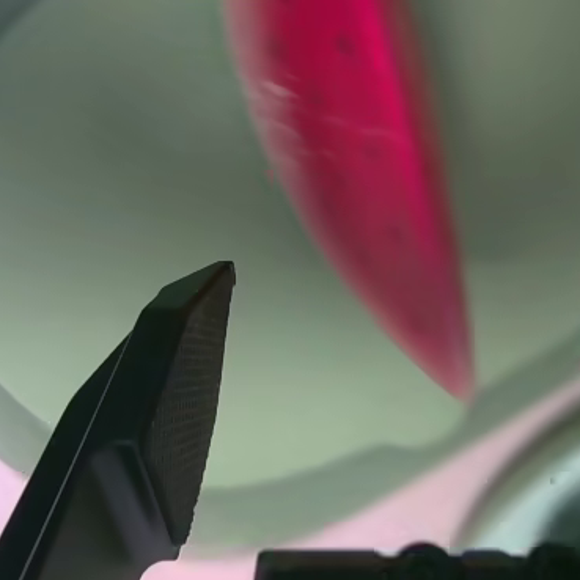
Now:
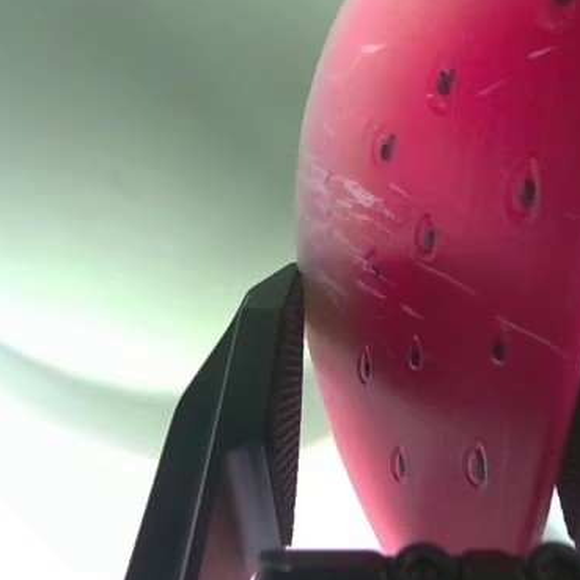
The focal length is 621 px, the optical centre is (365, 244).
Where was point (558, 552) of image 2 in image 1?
on the gripper
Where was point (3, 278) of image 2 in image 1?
[41, 377]
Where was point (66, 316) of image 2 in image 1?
hidden
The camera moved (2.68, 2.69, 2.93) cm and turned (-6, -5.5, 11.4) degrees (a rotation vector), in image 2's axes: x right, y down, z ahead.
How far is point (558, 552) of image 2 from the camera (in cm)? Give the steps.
Match in image 1: it moves with the camera, so can't triangulate
Depth ≈ 6.1 cm
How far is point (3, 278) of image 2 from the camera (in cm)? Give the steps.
Match in image 1: (41, 377)
Lens distortion: small
With the camera's turn undone = (41, 377) rotated by (6, 5.5, -11.4) degrees = (143, 358)
Disparity in x = 143 - 3 = 140 px
Pixels from centre = 143 - 365 = -222 px
Depth = (focal length · move right - pixels from centre · move ahead) / disparity = (621 · 2.68 - (-222) · 2.93) / 140 = (1664.28 - (-650.46)) / 140 = 2314.74 / 140 = 16.5 cm
